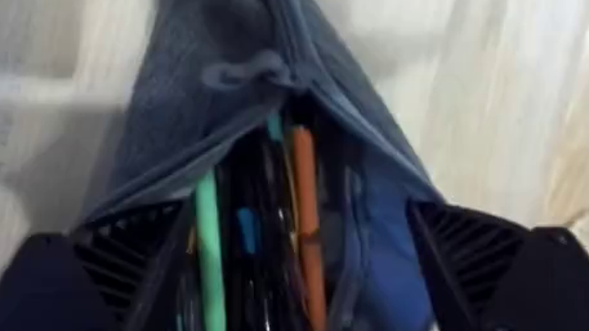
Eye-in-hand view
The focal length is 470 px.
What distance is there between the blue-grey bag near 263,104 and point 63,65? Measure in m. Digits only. 0.096
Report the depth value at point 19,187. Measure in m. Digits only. 0.216
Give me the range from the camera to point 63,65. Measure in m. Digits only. 0.218
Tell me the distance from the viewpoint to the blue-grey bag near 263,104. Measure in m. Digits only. 0.207
